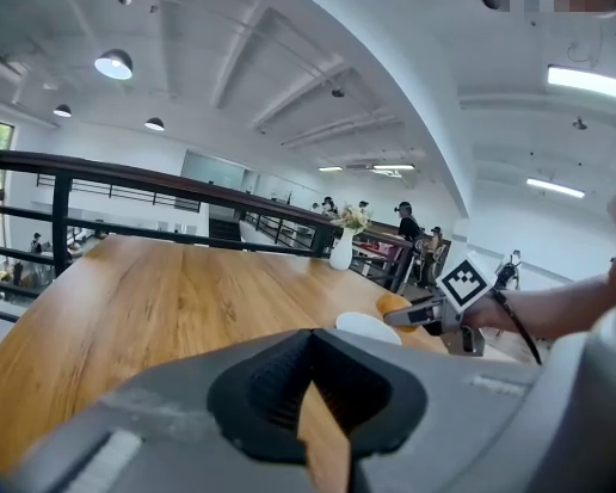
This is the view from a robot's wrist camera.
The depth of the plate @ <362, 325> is 402 mm.
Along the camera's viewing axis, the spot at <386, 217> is 5123 mm out.
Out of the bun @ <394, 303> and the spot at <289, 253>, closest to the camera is the bun @ <394, 303>.
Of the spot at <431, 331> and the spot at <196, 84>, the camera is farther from the spot at <196, 84>.
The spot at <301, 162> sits 6461 mm from the camera.
